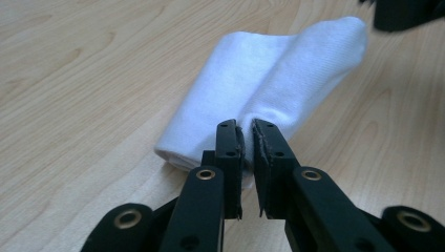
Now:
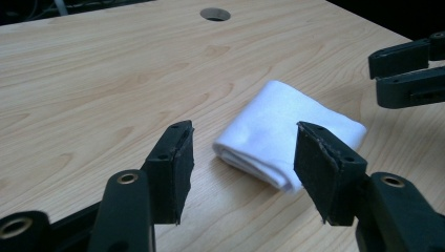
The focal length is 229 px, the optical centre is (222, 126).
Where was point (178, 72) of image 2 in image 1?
[37, 28]
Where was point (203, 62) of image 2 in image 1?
[73, 12]
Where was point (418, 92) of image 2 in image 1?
moved
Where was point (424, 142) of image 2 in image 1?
hidden
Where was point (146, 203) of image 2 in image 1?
on the gripper
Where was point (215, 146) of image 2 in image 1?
moved
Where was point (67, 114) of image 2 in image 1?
out of view
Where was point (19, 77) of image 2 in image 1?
out of view
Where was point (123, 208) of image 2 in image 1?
on the gripper
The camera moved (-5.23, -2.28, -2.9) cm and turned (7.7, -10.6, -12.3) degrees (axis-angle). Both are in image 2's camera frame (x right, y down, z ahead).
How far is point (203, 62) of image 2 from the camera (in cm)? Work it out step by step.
Match in image 1: (73, 12)
Lens distortion: small
With the camera's turn undone = (73, 12) rotated by (-7.7, 10.6, 12.3) degrees = (154, 35)
Shift in x = 154 - 203 = -49 px
Pixels from centre = 154 - 222 = -68 px
Depth = (focal length * move right - pixels from centre * move ahead) / shift = (229 * (-5.23) - (-68) * (-2.9)) / (-49) = (-1197.67 - 197.2) / (-49) = -1394.87 / (-49) = 28.5 cm
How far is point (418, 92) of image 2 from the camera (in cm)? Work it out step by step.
Match in image 1: it moved, so can't triangulate
Depth by eye ≈ 15.4 cm
